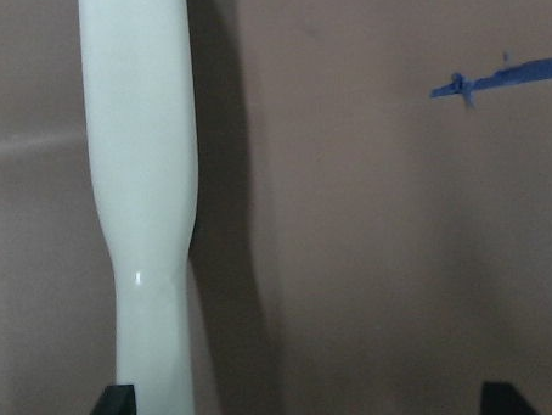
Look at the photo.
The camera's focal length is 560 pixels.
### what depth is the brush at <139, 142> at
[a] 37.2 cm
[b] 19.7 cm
[b]

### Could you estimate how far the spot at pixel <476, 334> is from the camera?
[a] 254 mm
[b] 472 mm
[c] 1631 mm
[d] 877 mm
[a]

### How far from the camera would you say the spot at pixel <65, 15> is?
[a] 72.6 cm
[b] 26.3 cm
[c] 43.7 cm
[b]

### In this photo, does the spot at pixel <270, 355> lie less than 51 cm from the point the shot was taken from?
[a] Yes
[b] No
[a]

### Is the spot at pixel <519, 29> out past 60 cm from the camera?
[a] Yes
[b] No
[b]

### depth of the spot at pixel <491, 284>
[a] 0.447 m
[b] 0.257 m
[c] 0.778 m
[b]

